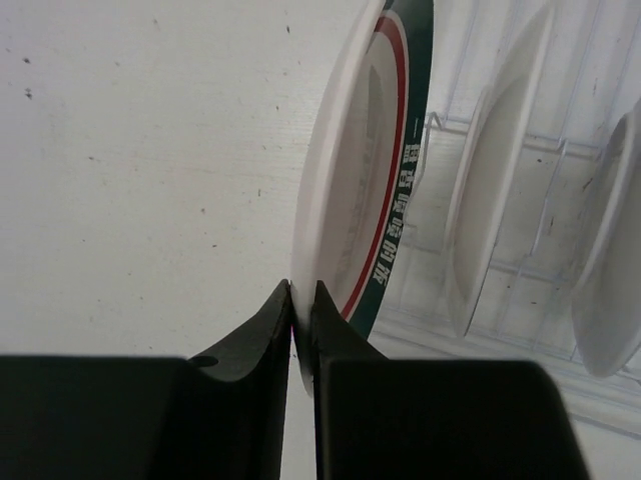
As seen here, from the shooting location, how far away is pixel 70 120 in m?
0.431

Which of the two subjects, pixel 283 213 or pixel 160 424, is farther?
pixel 283 213

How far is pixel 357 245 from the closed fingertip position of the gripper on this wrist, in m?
0.052

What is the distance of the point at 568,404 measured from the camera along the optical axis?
346 mm

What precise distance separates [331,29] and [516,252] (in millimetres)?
266

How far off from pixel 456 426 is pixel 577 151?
0.376m

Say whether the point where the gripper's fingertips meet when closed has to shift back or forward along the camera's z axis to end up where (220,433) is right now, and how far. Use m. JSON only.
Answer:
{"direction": "back", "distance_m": 0.097}

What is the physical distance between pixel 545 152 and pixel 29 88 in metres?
0.542

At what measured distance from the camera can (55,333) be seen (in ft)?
1.495

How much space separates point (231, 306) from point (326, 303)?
307 mm

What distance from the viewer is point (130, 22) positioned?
407 mm

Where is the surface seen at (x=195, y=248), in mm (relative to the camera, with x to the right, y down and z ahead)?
(-131, 3, 410)

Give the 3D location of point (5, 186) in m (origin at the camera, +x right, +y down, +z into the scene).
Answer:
(-0.370, -0.070, 0.455)

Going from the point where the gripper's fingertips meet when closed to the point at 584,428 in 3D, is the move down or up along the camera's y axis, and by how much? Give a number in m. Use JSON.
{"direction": "down", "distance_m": 0.146}

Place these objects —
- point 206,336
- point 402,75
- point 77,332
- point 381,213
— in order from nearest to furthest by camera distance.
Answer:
point 402,75
point 381,213
point 206,336
point 77,332

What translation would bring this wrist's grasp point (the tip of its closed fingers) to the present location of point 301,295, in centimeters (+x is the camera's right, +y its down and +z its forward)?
(0.0, -0.1, -2.5)

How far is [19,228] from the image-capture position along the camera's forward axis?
45.6cm

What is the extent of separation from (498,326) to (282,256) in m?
0.211

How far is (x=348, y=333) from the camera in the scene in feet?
0.308

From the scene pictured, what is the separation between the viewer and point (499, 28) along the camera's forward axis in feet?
1.100

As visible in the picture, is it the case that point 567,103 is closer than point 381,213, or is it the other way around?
point 381,213

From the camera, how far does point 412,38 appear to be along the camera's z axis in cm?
15.6

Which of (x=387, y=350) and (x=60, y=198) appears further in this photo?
(x=60, y=198)

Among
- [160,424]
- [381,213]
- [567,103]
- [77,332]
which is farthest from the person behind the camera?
[77,332]

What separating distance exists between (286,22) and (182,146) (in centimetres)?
16.0

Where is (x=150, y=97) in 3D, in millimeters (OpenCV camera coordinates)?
(-179, -156, 409)

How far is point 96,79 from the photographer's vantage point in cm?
42.0
